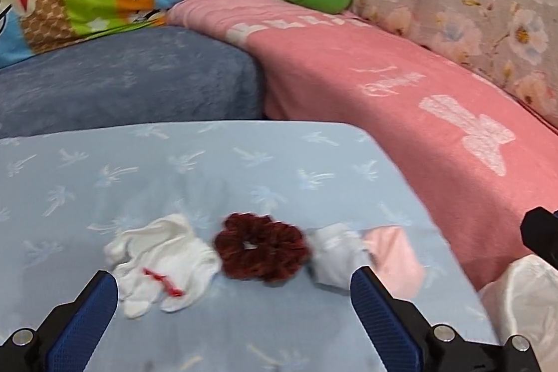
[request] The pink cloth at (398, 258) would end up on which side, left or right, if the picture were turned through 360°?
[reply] Right
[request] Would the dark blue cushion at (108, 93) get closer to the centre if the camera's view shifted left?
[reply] Yes
